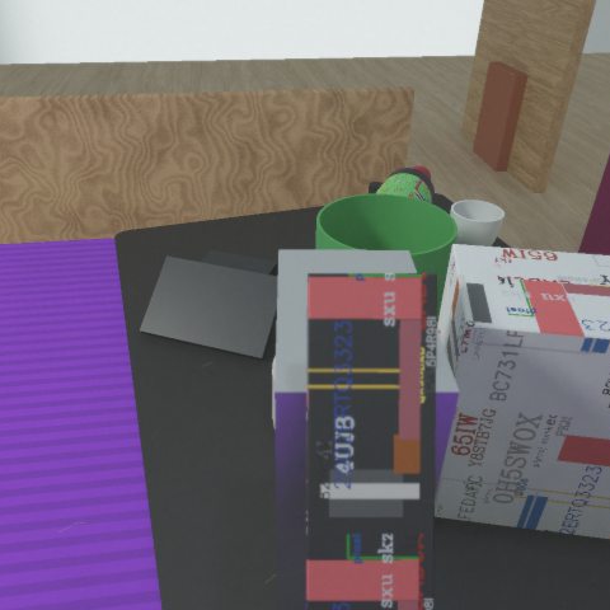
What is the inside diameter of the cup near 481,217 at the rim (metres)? 0.052 m
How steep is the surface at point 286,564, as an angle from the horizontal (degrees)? 90 degrees
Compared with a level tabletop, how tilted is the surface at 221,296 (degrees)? 37 degrees
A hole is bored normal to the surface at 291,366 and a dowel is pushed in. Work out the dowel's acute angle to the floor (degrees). 90 degrees
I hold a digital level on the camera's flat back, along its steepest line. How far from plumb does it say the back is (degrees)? 34 degrees
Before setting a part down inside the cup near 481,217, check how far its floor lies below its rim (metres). 0.039 m
